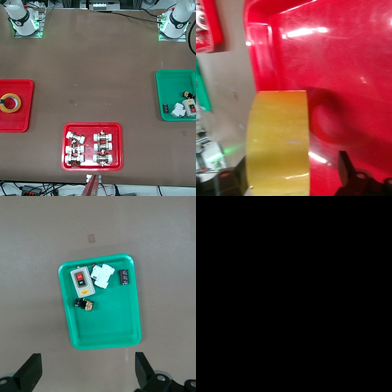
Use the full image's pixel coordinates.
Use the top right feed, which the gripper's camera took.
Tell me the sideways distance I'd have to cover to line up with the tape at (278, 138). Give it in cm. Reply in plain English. Approximately 1.2 cm left.
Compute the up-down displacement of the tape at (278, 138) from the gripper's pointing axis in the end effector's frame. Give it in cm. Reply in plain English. 3.6 cm up relative to the gripper axis.
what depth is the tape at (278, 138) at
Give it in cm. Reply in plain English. That's 11.4 cm.
